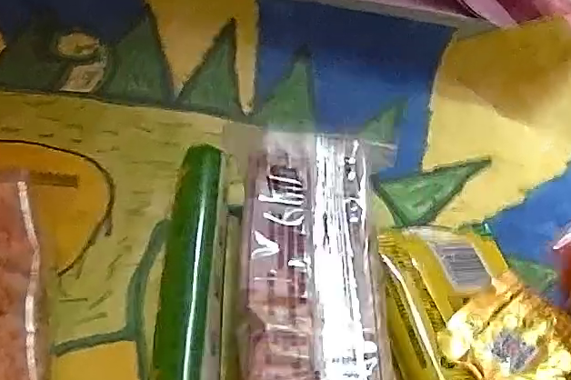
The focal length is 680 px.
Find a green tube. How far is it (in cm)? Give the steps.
Location: (186, 326)
Opposite edges: (160, 286), (220, 293)
Span in pixels = sqrt((220 - 160)^2 + (293 - 286)^2) = 60 px
True span ≈ 1.7 cm
Depth = focal length * true span / span in pixels = 680 * 1.7 / 60 = 19.3 cm
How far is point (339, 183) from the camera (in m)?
0.208
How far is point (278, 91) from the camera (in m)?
0.287
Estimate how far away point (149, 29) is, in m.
0.281
